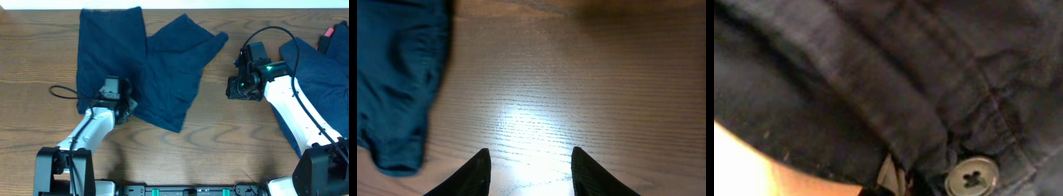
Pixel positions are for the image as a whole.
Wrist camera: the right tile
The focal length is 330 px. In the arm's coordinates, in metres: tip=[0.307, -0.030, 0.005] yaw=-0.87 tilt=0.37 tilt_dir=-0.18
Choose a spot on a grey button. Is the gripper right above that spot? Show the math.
Grey button: pixel (972, 179)
Going straight down, the gripper lands at: (881, 165)
Gap right in the picture: about 0.033 m
Gap up in the picture: about -0.010 m
Picture right, in the arm's axes = (cos(yaw), sin(yaw)) = (cos(-0.87), sin(-0.87)) = (0.645, -0.764)
Picture up, in the arm's axes = (-sin(yaw), cos(yaw)) = (0.764, 0.645)
Move = gap right * picture right + gap up * picture up = 0.033 * (0.645, -0.764) + (-0.010) * (0.764, 0.645) = (0.014, -0.032) m
Target = tip + move = (0.307, -0.030) + (0.014, -0.032) = (0.321, -0.062) m
Distance to move = sqrt(0.014^2 + (-0.032)^2) = 0.035 m
Lined up (within 0.02 m)? 0.035 >= 0.02, so no
